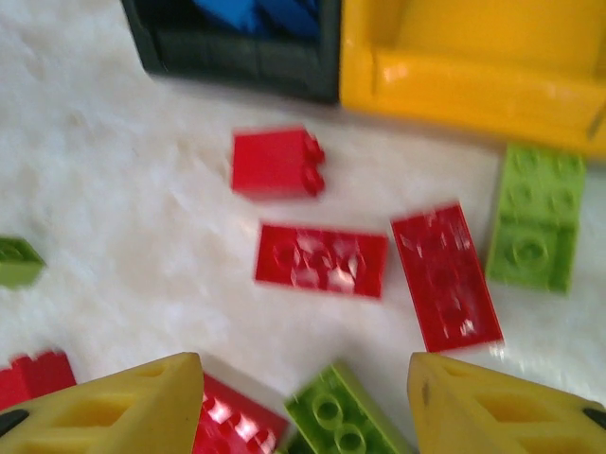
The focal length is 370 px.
### Which one, the square lime brick at x=22, y=264 or the lime green brick at x=535, y=234, is farther from the gripper's fingertips?
Options: the square lime brick | the lime green brick
the square lime brick

### Please indicate whether the orange-yellow bin at x=507, y=68 is to the right or left of the gripper jaws in the image.
Options: right | left
right

### For the gripper to avoid the orange-yellow bin at x=507, y=68, is the correct image-space direction down or up?
Options: down | up
down

### With respect to the camera, is the orange-yellow bin at x=507, y=68 moved farther or closer when it's brought to the square lime brick at x=22, y=264?
Options: farther | closer
farther

